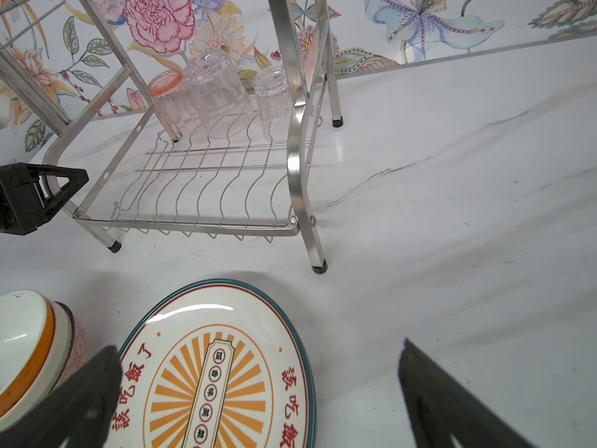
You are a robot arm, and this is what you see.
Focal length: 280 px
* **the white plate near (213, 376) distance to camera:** 270 mm.
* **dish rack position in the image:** (296, 157)
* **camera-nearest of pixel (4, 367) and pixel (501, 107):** Pixel (4, 367).
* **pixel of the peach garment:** Can't see any peach garment.
